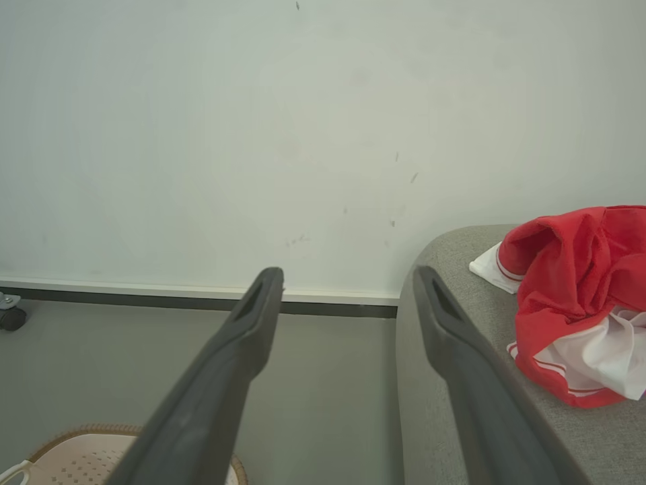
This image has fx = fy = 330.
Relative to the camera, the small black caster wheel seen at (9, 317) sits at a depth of 0.777 meters.
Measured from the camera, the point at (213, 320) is 0.790 meters away.
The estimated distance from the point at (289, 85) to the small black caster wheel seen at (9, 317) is 0.823 meters.
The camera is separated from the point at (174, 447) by 0.057 meters.
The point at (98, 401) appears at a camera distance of 0.638 meters.
